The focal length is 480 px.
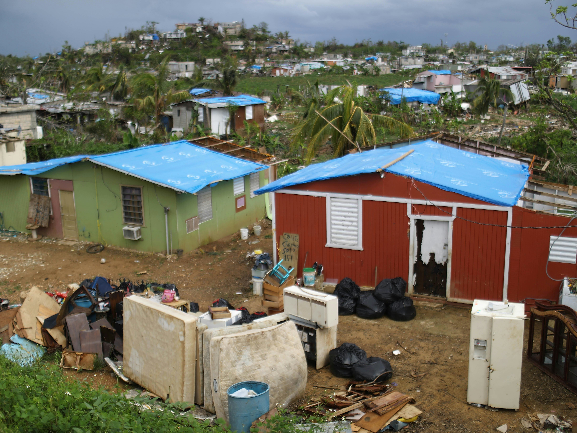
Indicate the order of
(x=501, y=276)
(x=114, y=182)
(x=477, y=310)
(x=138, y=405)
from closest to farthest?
(x=138, y=405) < (x=477, y=310) < (x=501, y=276) < (x=114, y=182)

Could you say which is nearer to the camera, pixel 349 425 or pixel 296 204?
pixel 349 425

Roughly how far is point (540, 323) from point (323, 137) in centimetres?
943

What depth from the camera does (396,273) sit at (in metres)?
11.5

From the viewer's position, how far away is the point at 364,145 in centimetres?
1800

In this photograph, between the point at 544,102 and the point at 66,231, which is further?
the point at 66,231

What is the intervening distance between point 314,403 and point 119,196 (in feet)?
35.9

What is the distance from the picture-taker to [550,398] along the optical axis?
716 cm

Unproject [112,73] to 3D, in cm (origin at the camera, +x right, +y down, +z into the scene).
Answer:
(-1496, -1219, 4069)

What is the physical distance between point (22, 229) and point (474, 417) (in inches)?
650

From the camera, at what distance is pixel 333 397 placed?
23.3 ft

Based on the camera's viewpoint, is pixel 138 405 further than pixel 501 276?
No

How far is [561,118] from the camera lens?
2209cm

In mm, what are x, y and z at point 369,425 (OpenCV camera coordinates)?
(1068, 2775, 6392)

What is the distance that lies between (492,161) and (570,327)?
859 centimetres

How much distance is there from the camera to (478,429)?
6.50 metres

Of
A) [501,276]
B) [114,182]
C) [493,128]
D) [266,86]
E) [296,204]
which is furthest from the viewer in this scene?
[266,86]

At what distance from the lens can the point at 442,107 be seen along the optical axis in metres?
43.5

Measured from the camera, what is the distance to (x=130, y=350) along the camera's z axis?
792 cm

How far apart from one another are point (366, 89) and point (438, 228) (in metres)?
44.6

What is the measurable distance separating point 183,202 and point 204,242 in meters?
1.85

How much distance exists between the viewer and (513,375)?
676 cm

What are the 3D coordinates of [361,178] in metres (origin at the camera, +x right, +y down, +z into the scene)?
(1.74, -0.90, 11.42)
